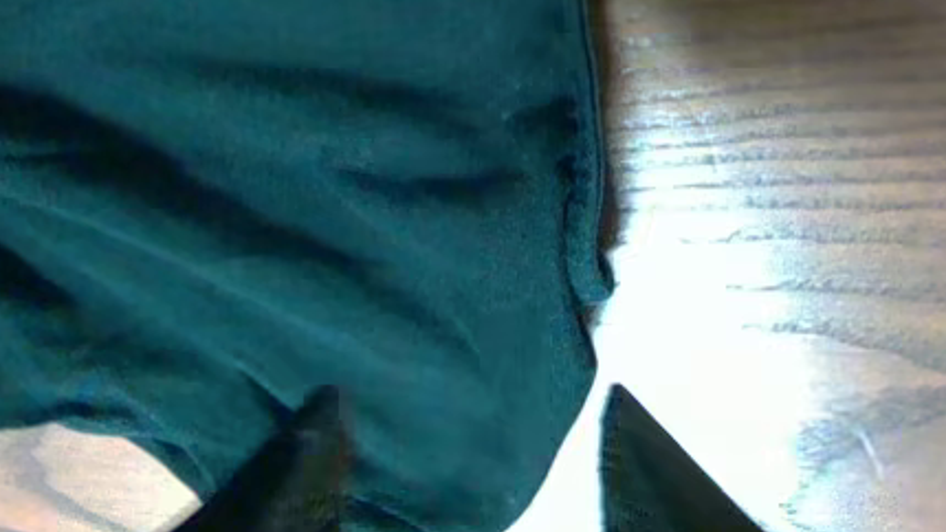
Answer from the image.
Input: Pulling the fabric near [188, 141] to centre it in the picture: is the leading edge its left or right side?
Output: Right.
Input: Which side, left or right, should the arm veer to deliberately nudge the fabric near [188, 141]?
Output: Left.
